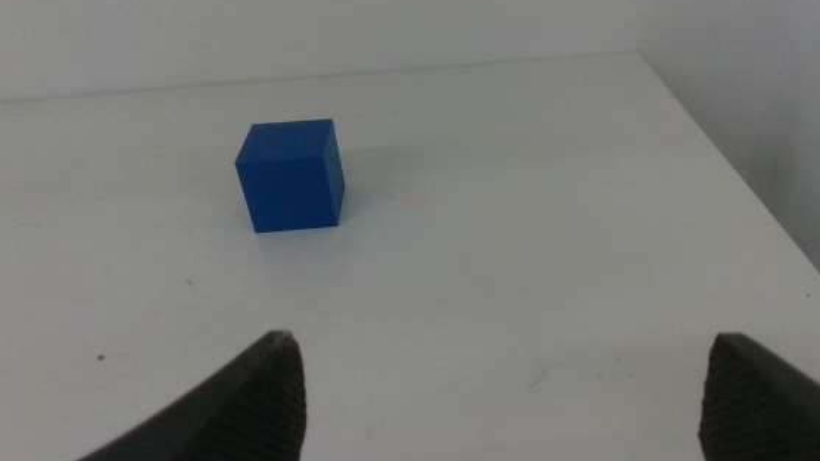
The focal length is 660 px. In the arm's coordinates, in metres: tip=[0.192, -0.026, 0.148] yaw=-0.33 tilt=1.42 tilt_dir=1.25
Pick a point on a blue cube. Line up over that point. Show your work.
Blue cube: pixel (290, 173)
Where the gripper would land: below the picture
Gap right in the picture ≈ -0.116 m
Gap up in the picture ≈ 0.259 m
Picture right, in the arm's axes = (cos(yaw), sin(yaw)) = (cos(-0.33), sin(-0.33)) = (0.946, -0.324)
Picture up, in the arm's axes = (-sin(yaw), cos(yaw)) = (0.324, 0.946)
Move = gap right × picture right + gap up × picture up = -0.116 × (0.946, -0.324) + 0.259 × (0.324, 0.946) = (-0.026, 0.283) m
Target = tip + move = (0.192, -0.026) + (-0.026, 0.283) = (0.166, 0.257) m
Distance to move = √((-0.026)² + 0.283²) = 0.284 m
Lined up to begin with (within 0.02 m)? 0.284 ≥ 0.02, so no
